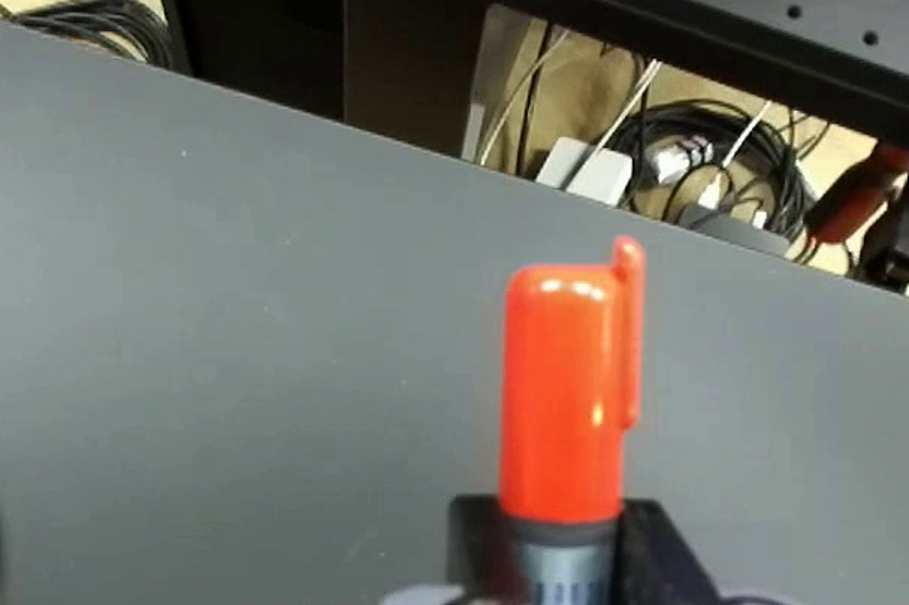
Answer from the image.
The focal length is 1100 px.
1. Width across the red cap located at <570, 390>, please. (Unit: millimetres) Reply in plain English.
To grasp the red cap located at <570, 390>, the gripper must open about 20 mm.
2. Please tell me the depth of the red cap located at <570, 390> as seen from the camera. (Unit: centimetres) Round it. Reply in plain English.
The red cap located at <570, 390> is at a depth of 16 cm.
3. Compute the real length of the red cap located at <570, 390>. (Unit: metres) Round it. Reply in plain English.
The real-world length of the red cap located at <570, 390> comes to approximately 0.04 m.
